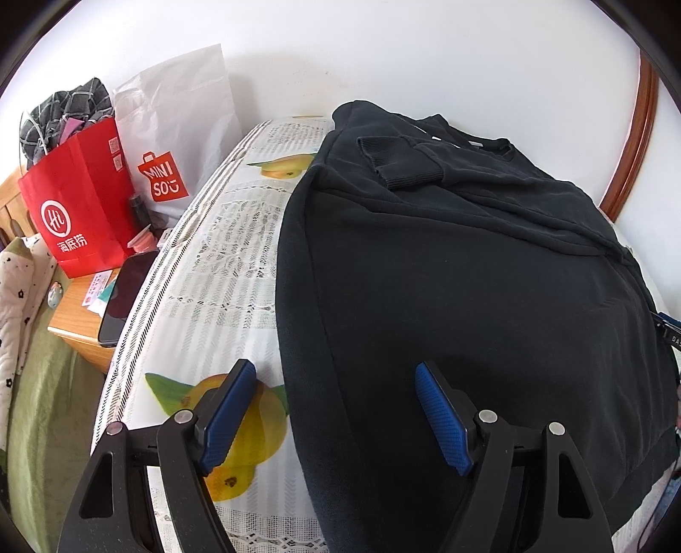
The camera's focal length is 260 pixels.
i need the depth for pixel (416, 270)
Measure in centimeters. 16.2 centimeters
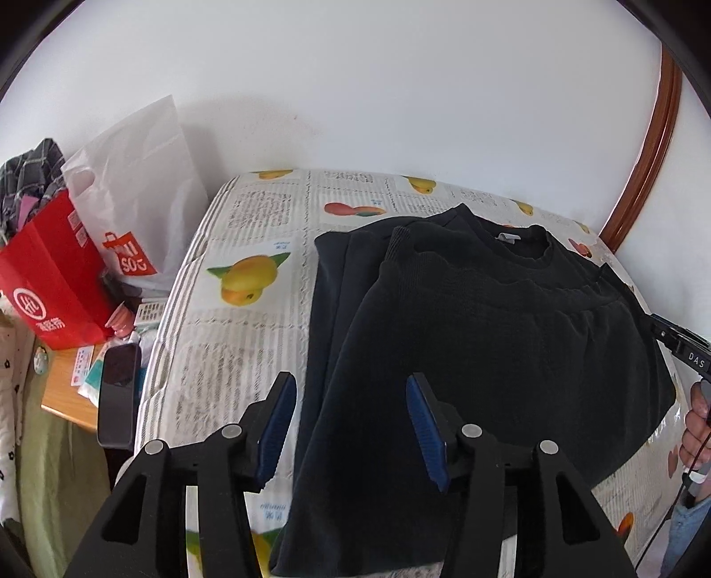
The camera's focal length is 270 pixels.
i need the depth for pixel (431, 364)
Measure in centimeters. 18.6 centimeters
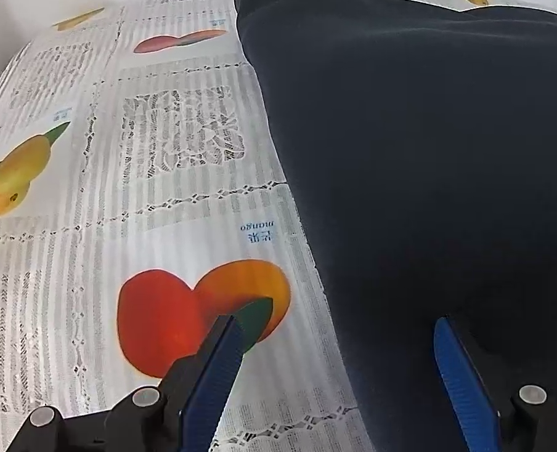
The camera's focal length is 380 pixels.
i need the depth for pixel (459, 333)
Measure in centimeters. 9.0 centimeters
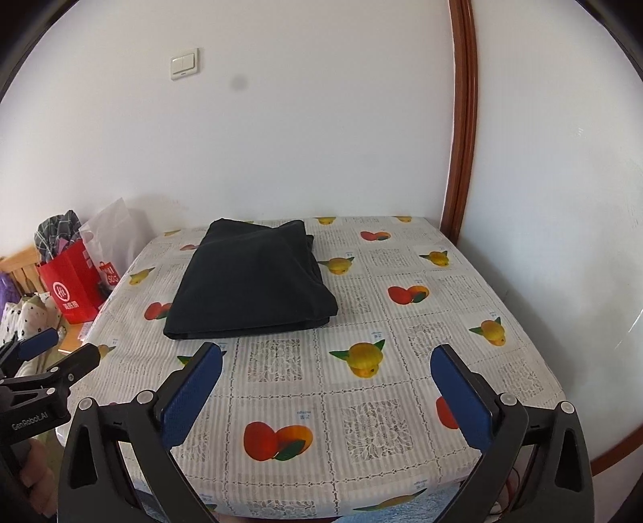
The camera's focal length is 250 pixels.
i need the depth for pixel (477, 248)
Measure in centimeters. 68.9 centimeters
